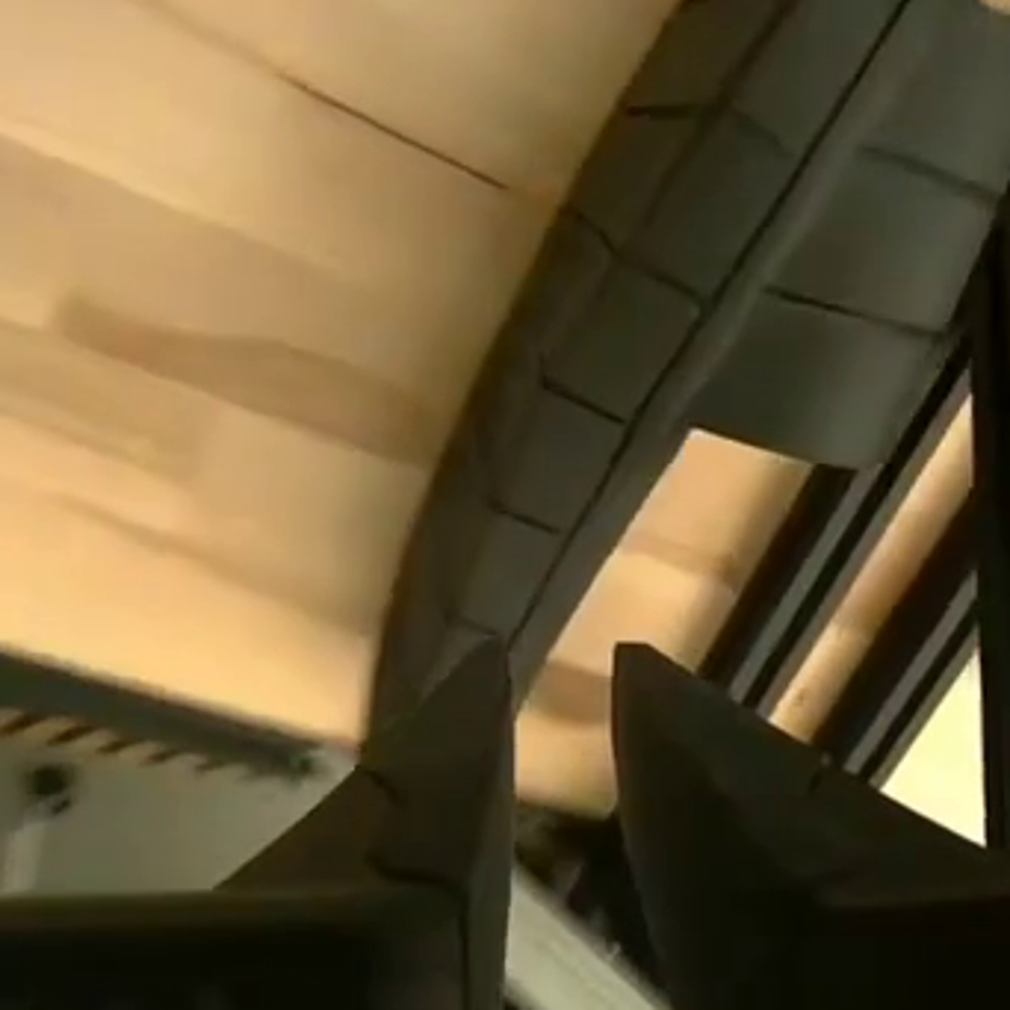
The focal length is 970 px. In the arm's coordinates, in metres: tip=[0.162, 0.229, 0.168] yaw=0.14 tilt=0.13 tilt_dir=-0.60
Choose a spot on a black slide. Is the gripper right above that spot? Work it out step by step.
Black slide: pixel (736, 302)
Where the gripper would land: (466, 305)
Error right in the image ≈ 0.060 m
Error up in the image ≈ 0.012 m
Image right, in the arm's axes = (cos(yaw), sin(yaw)) = (cos(0.14), sin(0.14)) = (0.990, 0.140)
Image up, in the arm's axes = (-sin(yaw), cos(yaw)) = (-0.140, 0.990)
Move = error right × image right + error up × image up = 0.060 × (0.990, 0.140) + 0.012 × (-0.140, 0.990) = (0.058, 0.020) m
New position = tip + move = (0.162, 0.229) + (0.058, 0.020) = (0.220, 0.249) m
Distance to move = √(0.058² + 0.020²) = 0.061 m
Lined up (within 0.02 m)? 0.061 ≥ 0.02, so no
